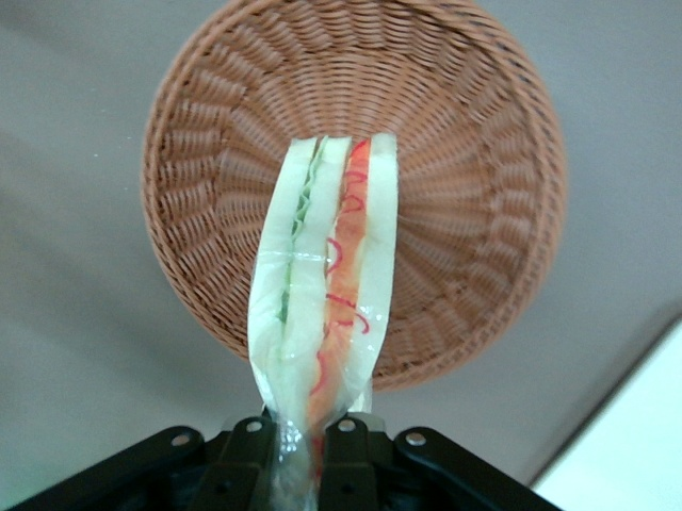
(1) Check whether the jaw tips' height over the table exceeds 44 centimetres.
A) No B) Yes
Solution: A) No
